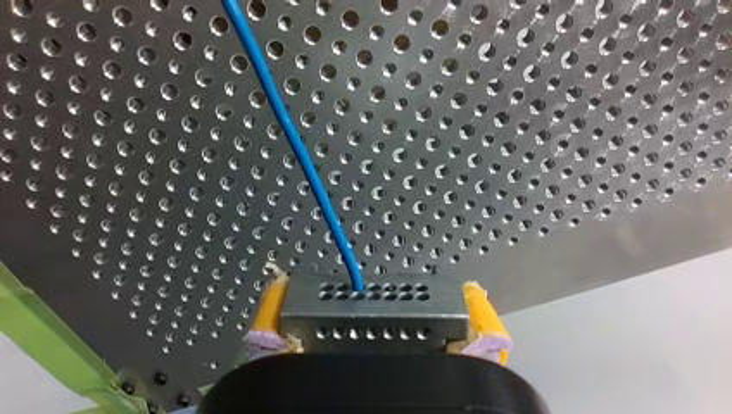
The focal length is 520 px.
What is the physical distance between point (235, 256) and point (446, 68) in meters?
0.17

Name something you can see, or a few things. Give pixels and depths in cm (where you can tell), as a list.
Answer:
- blue cable (294, 137)
- grey connector (372, 326)
- perforated bench (561, 128): 28.3 cm

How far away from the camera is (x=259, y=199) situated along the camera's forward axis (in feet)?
1.00

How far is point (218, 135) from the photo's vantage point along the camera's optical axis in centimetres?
28.0

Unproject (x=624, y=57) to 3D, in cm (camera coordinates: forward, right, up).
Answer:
(26.5, 13.0, 8.3)

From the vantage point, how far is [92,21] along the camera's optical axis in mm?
238

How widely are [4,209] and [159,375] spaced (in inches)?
6.41

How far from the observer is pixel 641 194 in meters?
0.31

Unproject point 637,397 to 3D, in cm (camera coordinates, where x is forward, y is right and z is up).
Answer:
(44.9, 23.2, -15.2)

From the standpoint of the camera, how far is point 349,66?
0.26 metres

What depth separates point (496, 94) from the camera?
27.0 cm

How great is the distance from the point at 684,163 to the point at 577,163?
6.3 cm

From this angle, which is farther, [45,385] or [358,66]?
[45,385]

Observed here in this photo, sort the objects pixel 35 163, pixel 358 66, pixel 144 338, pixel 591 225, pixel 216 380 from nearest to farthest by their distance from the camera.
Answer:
pixel 358 66 → pixel 35 163 → pixel 591 225 → pixel 144 338 → pixel 216 380

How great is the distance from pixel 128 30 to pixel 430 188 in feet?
0.58

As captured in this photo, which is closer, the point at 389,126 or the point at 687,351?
the point at 389,126

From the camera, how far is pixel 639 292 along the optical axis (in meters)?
0.37

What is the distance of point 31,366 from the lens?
37.5 centimetres
